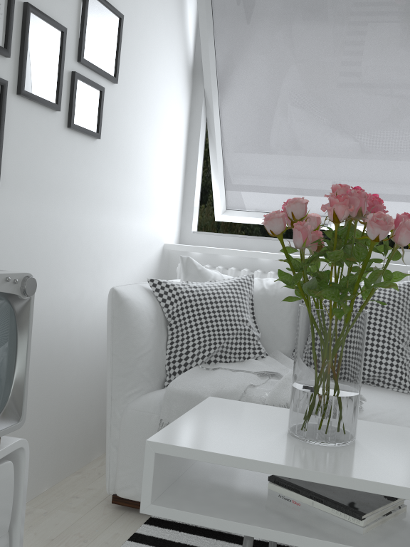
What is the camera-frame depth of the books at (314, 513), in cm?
146.2
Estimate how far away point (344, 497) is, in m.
1.46
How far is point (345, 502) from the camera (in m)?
1.46
